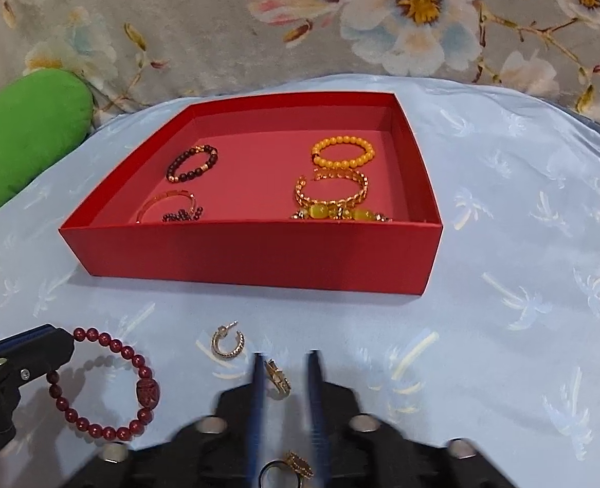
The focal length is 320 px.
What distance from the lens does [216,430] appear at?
6.8cm

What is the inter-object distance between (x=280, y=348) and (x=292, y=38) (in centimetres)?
48.3

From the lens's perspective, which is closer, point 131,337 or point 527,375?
point 527,375

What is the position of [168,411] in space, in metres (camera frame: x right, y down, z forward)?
(-0.065, 0.081, 0.133)

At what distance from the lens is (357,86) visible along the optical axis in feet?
1.259

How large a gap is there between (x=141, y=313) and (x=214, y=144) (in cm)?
23.6

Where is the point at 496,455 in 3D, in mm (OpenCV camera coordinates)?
(91, 90, 99)

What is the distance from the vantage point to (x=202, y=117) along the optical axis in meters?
0.356

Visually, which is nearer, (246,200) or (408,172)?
(408,172)

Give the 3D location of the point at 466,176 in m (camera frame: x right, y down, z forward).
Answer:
(0.152, -0.066, 0.262)

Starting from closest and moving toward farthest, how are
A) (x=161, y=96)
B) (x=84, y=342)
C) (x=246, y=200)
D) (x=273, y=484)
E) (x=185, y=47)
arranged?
1. (x=273, y=484)
2. (x=84, y=342)
3. (x=246, y=200)
4. (x=185, y=47)
5. (x=161, y=96)

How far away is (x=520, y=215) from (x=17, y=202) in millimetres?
649

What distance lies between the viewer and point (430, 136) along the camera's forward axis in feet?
1.045

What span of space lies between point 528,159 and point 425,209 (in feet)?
0.774

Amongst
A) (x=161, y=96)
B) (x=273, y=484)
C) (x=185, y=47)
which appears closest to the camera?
(x=273, y=484)

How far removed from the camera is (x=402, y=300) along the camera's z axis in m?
0.168

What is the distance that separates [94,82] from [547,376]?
0.804m

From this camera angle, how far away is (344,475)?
2.35 inches

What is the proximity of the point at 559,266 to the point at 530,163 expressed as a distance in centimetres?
16.1

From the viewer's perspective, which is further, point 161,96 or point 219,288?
point 161,96

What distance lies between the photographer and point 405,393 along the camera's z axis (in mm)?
130

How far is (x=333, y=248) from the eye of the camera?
0.502 feet

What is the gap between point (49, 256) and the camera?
0.240 meters
